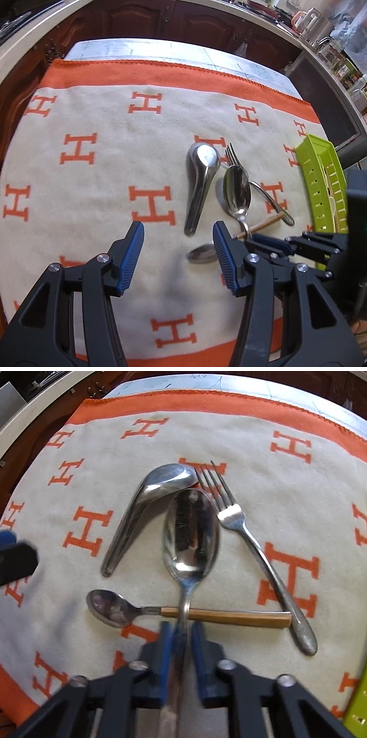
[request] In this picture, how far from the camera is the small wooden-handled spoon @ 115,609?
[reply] 12.7 cm
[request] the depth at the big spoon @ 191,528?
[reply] 12.3 cm
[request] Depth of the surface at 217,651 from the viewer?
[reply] 8.6 cm
